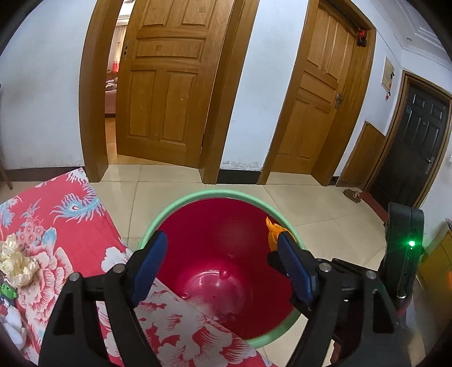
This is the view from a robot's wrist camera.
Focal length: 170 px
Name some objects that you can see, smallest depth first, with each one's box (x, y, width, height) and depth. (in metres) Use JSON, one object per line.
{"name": "red plastic tub", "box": [139, 190, 163, 158], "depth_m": 0.414}
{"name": "brown wooden door", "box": [116, 0, 118, 167], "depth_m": 0.916}
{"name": "brown wooden door", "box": [271, 2, 85, 172], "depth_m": 1.114}
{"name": "brown shoe", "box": [343, 189, 18, 14], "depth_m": 1.648}

